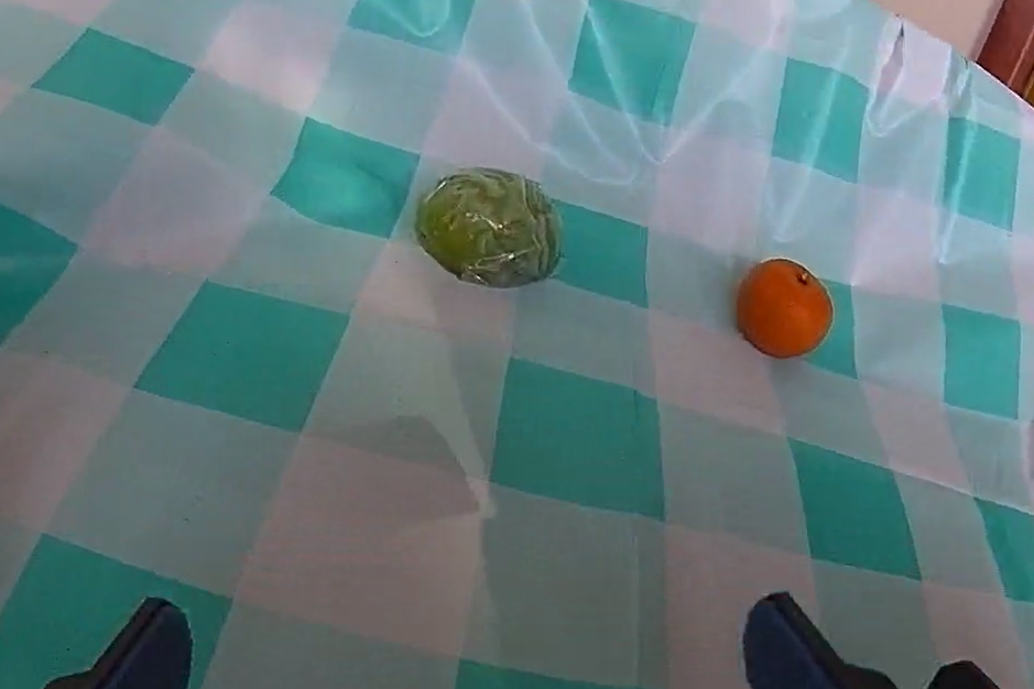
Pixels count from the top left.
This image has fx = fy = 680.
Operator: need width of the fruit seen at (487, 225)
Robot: About 0.058 m.
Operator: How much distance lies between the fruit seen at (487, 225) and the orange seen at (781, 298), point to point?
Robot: About 0.128 m.
